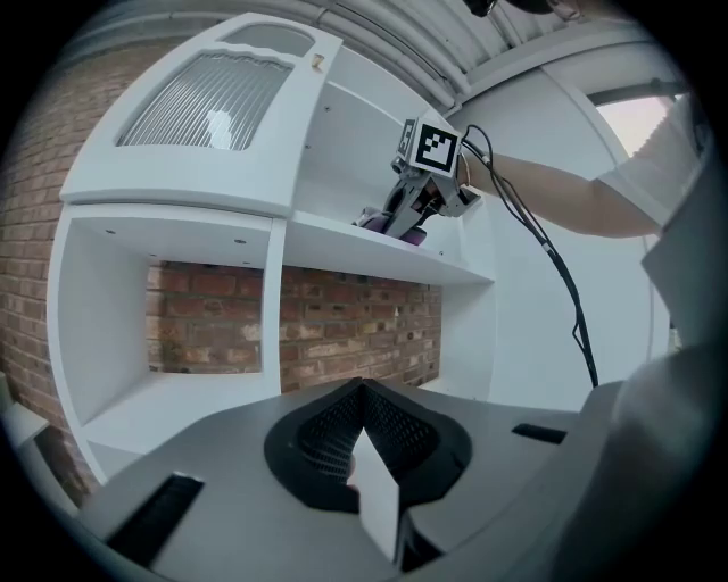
Operator: Say whether the point at x=440, y=415 is located less than 10 centimetres from the camera that shot this.
Robot: Yep.
Operator: How far off is the point at x=472, y=175 from whoever took this picture? Measure in cm. Round it. Write numbers in words.
Robot: Twenty-one centimetres.
Operator: Less than 130 centimetres between the lens and the point at x=473, y=387?
Robot: Yep.
